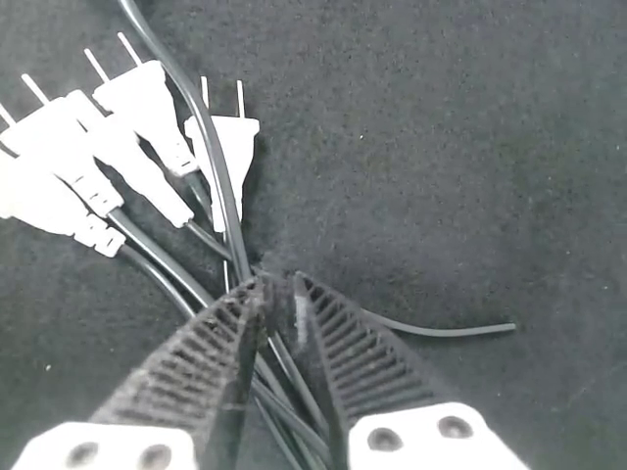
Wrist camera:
camera range to the plugs near x=148, y=103 = 15.2cm.
camera range to point x=365, y=447 = 7.3cm.
camera range to point x=262, y=147 = 16.1cm.
camera range to point x=303, y=291 = 12.0cm.
